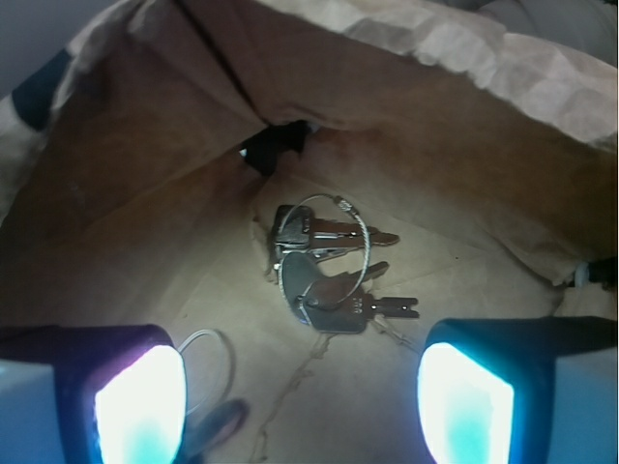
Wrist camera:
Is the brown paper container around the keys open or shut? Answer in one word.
Open

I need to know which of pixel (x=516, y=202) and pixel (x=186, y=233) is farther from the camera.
pixel (x=186, y=233)

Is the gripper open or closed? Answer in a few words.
It is open.

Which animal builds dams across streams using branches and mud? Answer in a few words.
The beaver

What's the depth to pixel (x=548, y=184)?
110mm

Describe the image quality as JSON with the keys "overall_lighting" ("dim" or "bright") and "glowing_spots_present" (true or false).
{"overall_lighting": "dim", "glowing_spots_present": true}

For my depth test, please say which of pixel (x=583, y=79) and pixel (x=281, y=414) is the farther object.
pixel (x=281, y=414)

